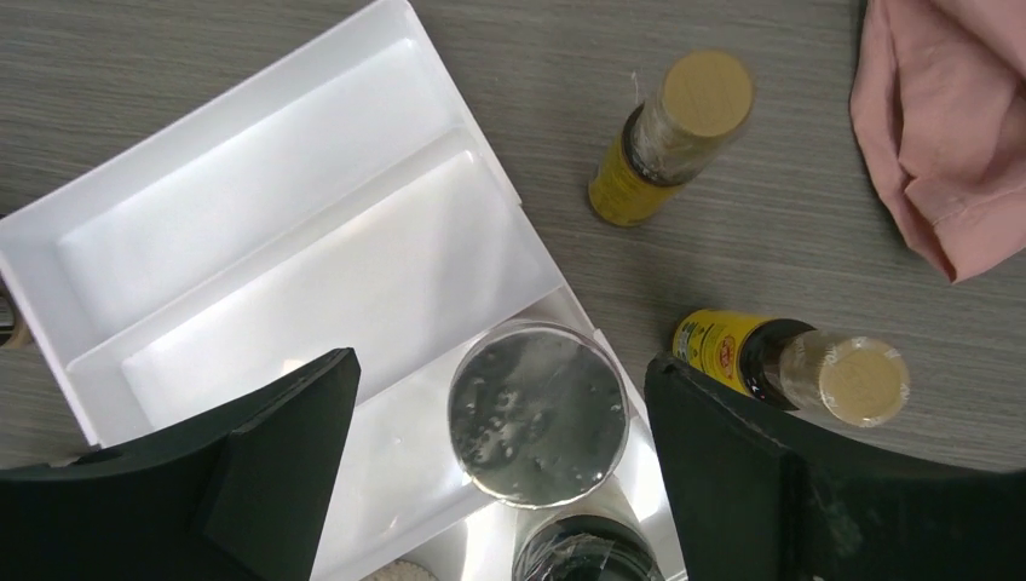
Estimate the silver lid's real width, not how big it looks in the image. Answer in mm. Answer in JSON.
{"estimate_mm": 54}
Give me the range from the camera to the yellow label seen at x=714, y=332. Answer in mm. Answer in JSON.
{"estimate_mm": 244}
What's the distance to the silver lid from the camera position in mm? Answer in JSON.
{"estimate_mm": 159}
